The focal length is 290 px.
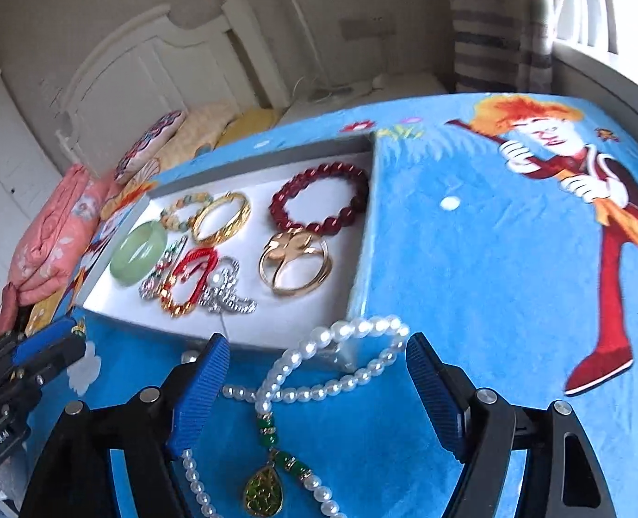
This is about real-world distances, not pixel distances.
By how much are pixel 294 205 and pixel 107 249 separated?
227mm

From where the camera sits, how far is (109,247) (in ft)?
0.865

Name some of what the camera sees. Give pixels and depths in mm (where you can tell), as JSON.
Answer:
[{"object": "tray", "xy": [364, 238], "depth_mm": 135}, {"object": "necklace", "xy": [269, 428]}]

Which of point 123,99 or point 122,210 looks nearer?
point 122,210

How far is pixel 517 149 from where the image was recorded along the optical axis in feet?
0.611

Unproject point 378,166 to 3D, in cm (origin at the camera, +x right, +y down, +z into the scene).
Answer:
(3.7, -5.8, 17.0)

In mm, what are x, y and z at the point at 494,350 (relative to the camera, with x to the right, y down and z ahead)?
(82, 42, 109)

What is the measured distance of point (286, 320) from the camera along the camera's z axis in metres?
0.157

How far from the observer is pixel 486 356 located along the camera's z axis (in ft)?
0.357

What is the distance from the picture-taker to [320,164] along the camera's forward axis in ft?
0.757

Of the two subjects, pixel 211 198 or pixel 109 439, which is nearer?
pixel 109 439

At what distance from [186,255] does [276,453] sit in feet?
0.564

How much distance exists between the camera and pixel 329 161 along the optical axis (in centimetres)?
22.7

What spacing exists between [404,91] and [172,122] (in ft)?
2.651

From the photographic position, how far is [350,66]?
0.834 metres

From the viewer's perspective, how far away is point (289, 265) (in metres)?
0.182

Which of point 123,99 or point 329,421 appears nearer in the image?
point 329,421

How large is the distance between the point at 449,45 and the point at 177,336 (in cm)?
107.6
